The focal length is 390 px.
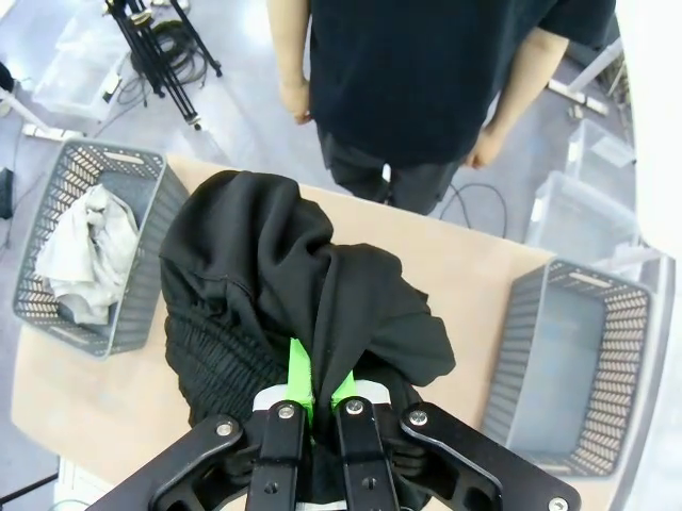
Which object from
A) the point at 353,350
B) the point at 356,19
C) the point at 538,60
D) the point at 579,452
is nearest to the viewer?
the point at 353,350

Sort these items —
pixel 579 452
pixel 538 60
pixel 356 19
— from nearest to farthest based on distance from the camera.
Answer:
pixel 356 19 < pixel 538 60 < pixel 579 452

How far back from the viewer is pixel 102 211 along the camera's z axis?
52.3 centimetres

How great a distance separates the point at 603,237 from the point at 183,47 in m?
2.218

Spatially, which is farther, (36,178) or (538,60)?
(36,178)

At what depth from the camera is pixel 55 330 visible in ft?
1.573

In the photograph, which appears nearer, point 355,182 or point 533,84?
point 533,84

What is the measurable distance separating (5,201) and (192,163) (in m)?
1.714

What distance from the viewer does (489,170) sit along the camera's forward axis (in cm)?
156.9

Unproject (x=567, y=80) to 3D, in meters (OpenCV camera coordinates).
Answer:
(1.237, -1.001, 1.681)

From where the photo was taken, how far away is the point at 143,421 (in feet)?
1.787

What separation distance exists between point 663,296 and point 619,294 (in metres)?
1.575

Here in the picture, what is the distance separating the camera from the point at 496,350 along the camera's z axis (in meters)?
0.571

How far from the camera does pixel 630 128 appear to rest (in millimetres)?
1642

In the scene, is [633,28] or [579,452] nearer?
[579,452]

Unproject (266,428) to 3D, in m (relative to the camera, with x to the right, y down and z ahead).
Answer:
(-0.017, 0.039, 0.086)

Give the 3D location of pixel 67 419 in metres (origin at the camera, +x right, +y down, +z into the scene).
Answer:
(-0.492, 0.282, 0.539)

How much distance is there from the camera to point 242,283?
136 mm

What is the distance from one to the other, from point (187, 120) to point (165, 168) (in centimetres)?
117.2

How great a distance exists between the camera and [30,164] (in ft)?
5.061

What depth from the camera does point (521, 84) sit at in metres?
0.551

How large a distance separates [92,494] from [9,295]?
138.9 cm

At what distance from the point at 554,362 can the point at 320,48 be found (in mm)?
635
